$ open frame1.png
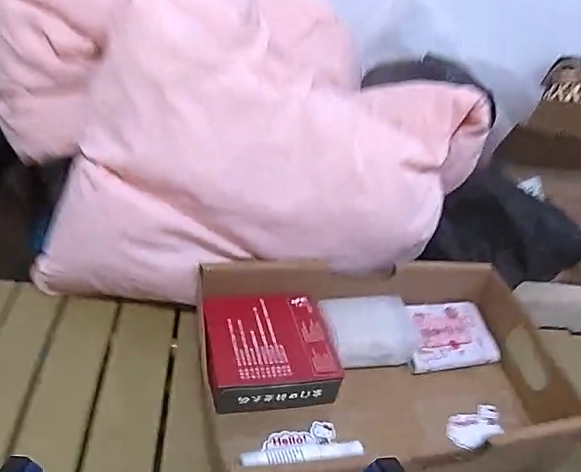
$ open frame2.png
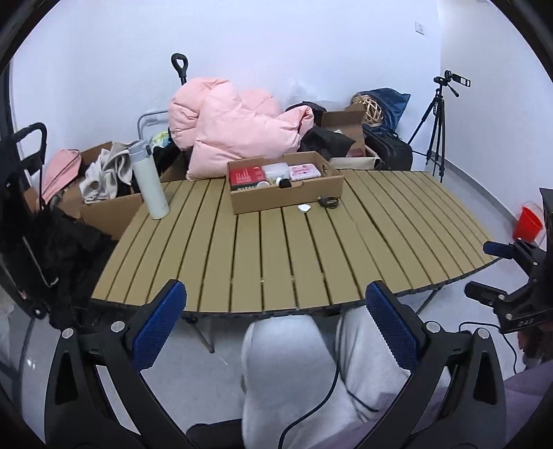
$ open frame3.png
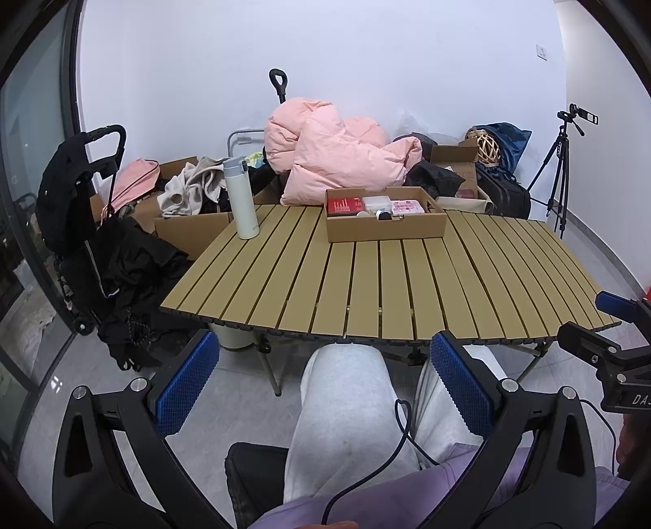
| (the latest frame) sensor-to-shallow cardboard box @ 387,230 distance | 602 mm |
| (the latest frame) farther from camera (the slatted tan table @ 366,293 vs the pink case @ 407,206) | The pink case |
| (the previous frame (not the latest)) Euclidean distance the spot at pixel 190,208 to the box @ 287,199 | 280 mm |
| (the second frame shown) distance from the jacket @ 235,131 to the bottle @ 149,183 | 320 mm |
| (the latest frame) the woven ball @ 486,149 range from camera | 942 mm |
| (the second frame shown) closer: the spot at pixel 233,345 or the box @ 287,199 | The box @ 287,199 |
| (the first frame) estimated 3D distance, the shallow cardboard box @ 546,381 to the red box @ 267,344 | 261 mm |
